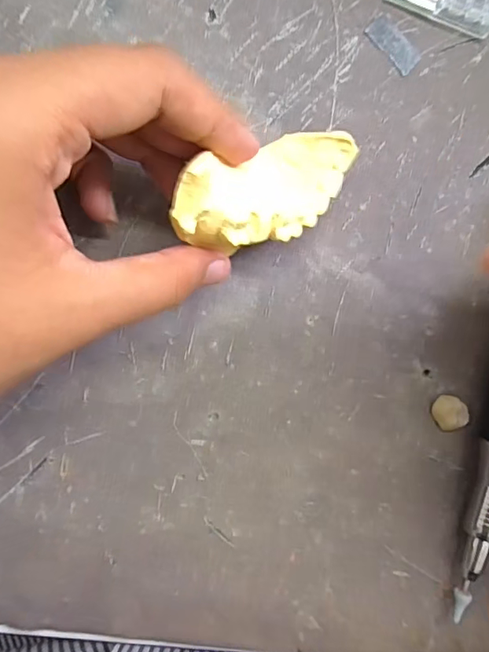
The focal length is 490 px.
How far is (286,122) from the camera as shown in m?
0.182

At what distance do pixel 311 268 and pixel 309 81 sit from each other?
7.0 cm

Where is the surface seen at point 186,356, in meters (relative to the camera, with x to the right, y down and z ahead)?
(-0.021, 0.011, 0.176)

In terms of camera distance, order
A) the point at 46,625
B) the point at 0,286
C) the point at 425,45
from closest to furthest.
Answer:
the point at 0,286, the point at 46,625, the point at 425,45

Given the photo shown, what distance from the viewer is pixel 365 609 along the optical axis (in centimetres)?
18.9

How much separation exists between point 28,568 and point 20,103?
14.8 cm

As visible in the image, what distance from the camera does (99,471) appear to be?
17.2cm

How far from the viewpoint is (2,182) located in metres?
0.097

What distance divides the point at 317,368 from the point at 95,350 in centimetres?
8.1

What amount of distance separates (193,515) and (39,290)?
10.6 cm

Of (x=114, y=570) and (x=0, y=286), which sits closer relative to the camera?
(x=0, y=286)

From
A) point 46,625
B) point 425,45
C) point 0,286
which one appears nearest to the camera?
point 0,286

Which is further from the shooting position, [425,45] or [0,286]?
[425,45]

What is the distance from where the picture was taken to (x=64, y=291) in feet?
0.371

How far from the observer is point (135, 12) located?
173 millimetres

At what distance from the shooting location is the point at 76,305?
116 millimetres

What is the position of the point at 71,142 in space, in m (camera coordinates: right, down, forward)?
(-0.038, -0.040, 0.108)

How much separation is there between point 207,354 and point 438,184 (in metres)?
0.113

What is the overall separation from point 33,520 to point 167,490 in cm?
4.6

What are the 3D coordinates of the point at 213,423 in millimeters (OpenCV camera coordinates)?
(-11, 36, 179)

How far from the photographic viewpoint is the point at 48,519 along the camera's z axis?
168 mm

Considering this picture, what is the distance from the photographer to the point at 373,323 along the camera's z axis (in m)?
0.190

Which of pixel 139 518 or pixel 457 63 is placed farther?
pixel 457 63
